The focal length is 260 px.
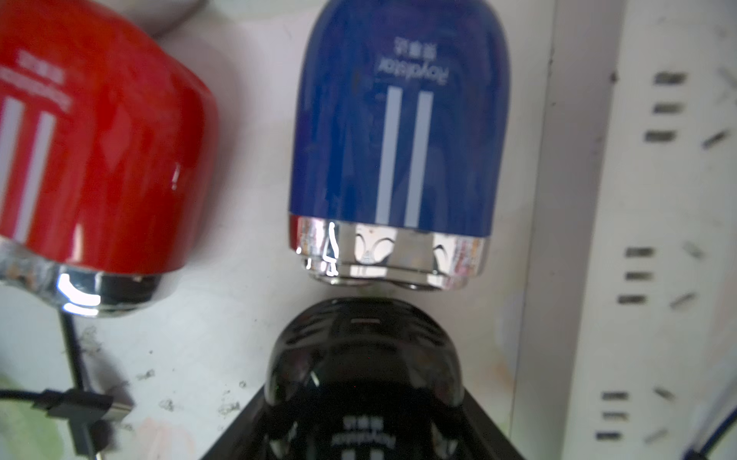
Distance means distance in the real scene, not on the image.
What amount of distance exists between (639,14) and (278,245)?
11.1 cm

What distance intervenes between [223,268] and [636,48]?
0.423 feet

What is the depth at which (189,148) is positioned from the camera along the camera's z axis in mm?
71

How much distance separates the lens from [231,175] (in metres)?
0.085

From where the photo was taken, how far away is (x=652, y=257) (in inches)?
2.77

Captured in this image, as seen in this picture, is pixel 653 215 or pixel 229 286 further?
pixel 229 286

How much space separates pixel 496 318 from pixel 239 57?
0.118 meters

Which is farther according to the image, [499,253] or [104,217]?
[499,253]

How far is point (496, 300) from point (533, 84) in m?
0.066

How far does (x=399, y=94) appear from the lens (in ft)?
0.199

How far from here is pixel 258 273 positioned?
0.093 meters

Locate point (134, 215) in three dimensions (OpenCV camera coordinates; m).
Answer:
(-0.059, -0.006, 0.067)

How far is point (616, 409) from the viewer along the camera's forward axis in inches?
3.05

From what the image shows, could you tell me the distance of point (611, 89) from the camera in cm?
6.3

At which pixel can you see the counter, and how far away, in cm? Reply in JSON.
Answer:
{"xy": [240, 339], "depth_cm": 9.7}

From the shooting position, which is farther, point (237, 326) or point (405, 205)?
point (237, 326)

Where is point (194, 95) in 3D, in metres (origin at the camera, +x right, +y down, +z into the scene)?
(-0.046, -0.037, 0.071)

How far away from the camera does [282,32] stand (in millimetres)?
79

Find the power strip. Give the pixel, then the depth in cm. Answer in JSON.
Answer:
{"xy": [658, 239], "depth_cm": 7.0}

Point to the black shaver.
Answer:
[363, 351]
